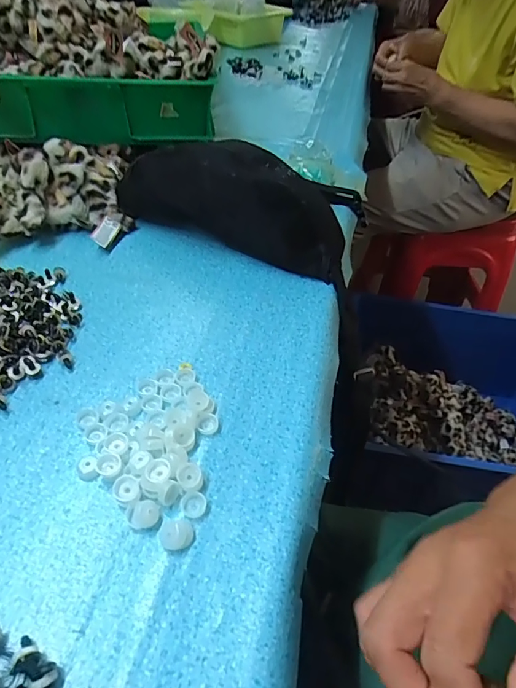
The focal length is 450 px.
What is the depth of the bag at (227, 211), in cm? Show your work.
Edges: (124, 173), (345, 248)
True span ≈ 26.5 cm
Span in pixels = √((345 − 124)² + (248 − 173)²) = 233 px
Distance from the camera = focal length × true span / span in pixels = 450 × 26.5 / 233 = 51.2 cm
